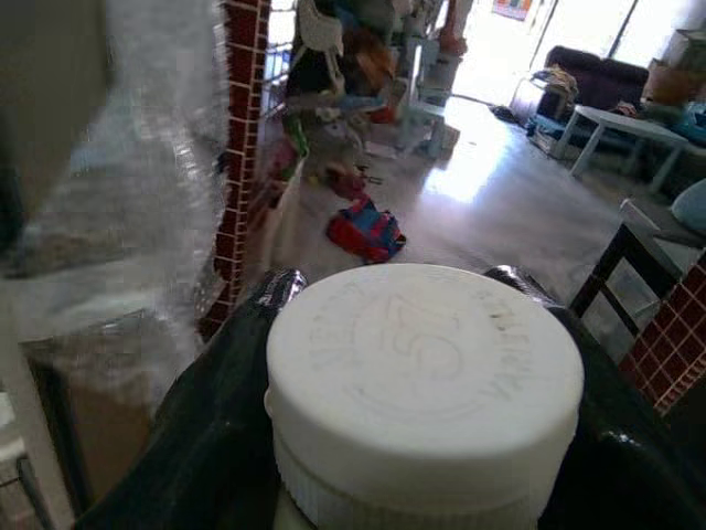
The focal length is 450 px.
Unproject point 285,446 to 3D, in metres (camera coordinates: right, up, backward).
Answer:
(-0.008, -0.023, -0.056)

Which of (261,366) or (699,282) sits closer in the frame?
(261,366)

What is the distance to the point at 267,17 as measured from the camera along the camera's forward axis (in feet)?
1.847

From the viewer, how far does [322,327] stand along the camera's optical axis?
61 mm

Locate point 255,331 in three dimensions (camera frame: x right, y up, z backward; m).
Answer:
(-0.014, -0.010, -0.065)

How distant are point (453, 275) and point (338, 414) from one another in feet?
0.097

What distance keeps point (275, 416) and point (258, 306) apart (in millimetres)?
20

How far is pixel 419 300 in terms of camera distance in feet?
0.212

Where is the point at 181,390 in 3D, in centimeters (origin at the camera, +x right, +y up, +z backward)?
(-2.3, -1.7, -6.0)

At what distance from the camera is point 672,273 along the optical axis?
3.305 feet

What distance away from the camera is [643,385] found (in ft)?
2.807

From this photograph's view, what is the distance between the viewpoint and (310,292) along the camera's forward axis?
0.067 m

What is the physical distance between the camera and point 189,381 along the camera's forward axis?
0.198ft

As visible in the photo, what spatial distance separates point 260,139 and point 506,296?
26.36 inches

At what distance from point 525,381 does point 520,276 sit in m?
0.026

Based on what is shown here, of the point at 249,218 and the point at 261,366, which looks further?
the point at 249,218

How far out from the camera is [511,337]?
0.197ft

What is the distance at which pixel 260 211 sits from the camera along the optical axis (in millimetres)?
821

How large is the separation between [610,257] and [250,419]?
1.378m

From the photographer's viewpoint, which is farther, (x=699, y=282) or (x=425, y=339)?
(x=699, y=282)
